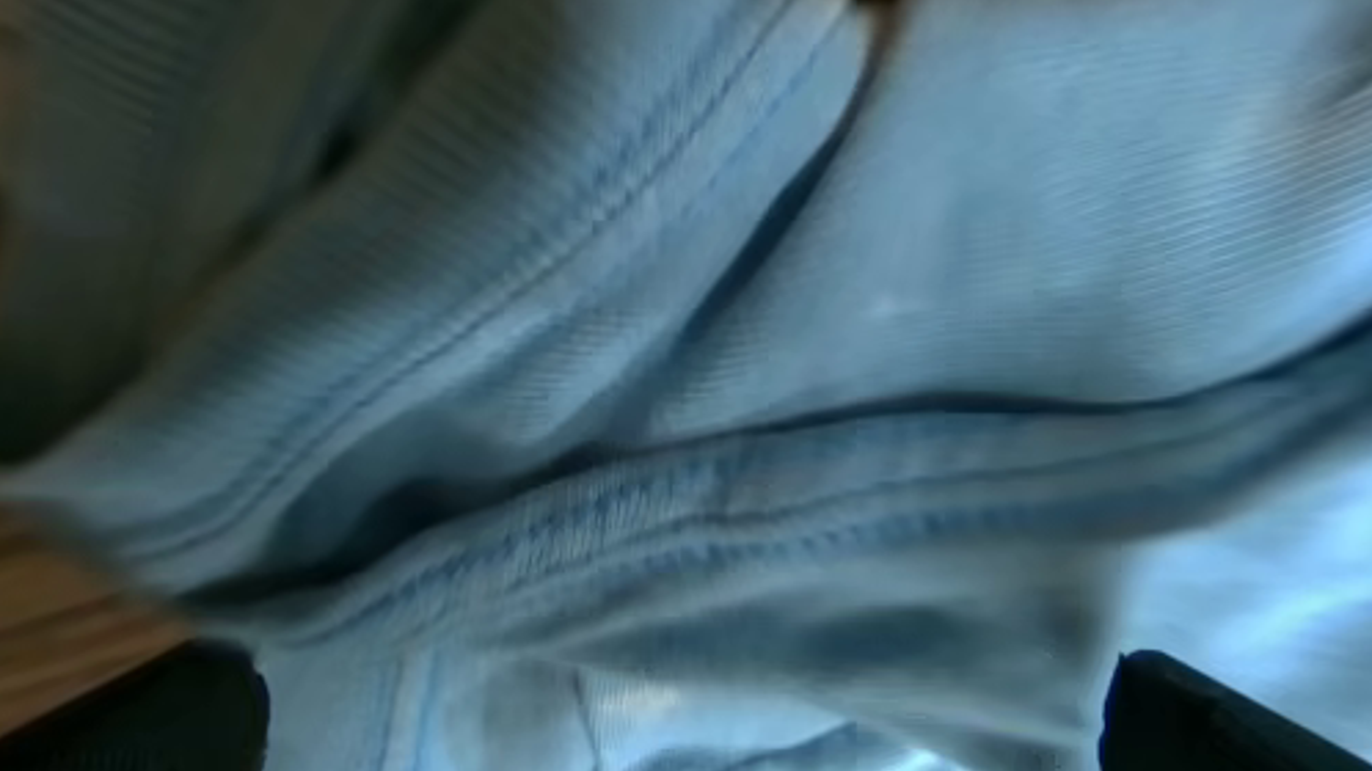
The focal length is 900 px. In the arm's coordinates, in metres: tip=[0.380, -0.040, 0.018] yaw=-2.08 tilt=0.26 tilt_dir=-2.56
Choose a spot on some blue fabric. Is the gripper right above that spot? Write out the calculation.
Blue fabric: pixel (701, 378)
Where the gripper would land: (638, 543)
Offset right in the picture ≈ 0.008 m
Offset up in the picture ≈ 0.022 m
Picture right, in the arm's axes = (cos(yaw), sin(yaw)) = (cos(-2.08), sin(-2.08)) = (-0.487, -0.873)
Picture up, in the arm's axes = (-sin(yaw), cos(yaw)) = (0.873, -0.487)
Move = offset right * picture right + offset up * picture up = 0.008 * (-0.487, -0.873) + 0.022 * (0.873, -0.487) = (0.015, -0.018) m
Goal = tip + move = (0.380, -0.040) + (0.015, -0.018) = (0.395, -0.058) m
Length of the move = sqrt(0.015^2 + (-0.018)^2) = 0.023 m
Lined up (within 0.02 m)? 0.023 >= 0.02, so no
